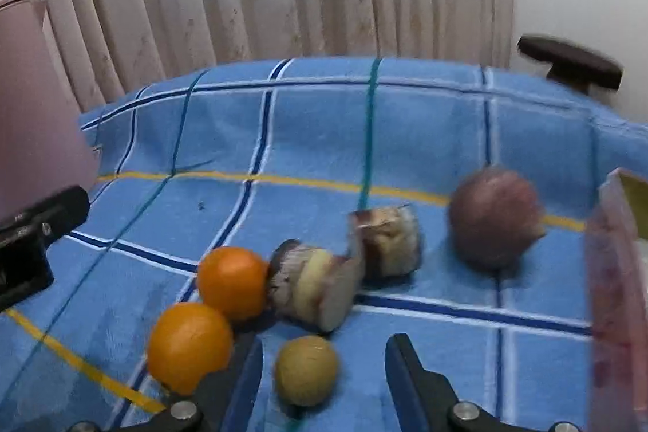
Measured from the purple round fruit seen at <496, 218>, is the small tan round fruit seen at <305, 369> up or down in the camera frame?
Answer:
down
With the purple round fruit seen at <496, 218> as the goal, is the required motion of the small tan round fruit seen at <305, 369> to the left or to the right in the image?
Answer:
right
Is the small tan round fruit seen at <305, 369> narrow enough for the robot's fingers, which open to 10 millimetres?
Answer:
Nope.
